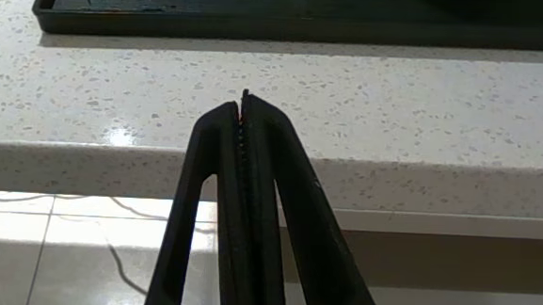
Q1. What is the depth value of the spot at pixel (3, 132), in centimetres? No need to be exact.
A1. approx. 29 cm

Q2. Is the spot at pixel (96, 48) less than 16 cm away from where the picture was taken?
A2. no

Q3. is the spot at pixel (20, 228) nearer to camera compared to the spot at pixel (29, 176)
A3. no

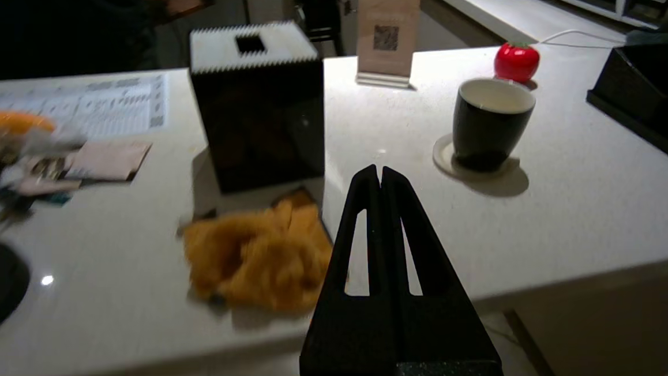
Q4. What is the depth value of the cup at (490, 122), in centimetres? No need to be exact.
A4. approx. 43 cm

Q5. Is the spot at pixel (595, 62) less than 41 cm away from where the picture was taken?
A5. no

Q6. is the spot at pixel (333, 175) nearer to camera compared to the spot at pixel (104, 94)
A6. yes

